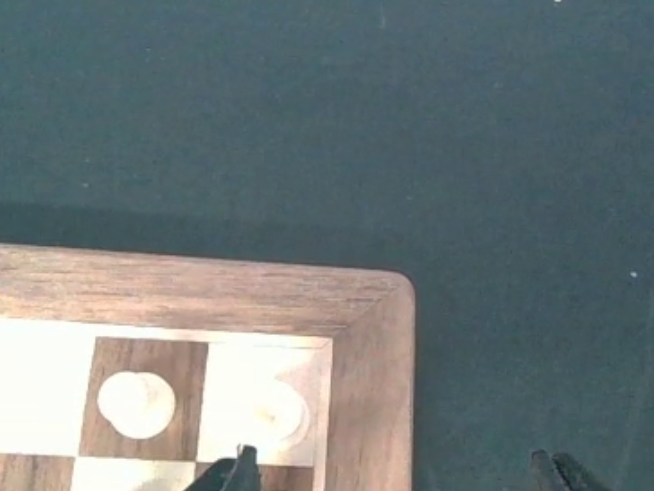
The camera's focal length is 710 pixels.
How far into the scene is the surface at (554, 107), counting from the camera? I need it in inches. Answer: 9.6 inches
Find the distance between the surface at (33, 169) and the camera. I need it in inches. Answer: 9.1 inches
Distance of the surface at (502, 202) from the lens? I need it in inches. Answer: 9.1 inches
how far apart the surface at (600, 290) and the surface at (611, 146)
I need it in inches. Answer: 2.1 inches
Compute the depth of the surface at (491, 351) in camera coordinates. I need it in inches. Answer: 8.5 inches
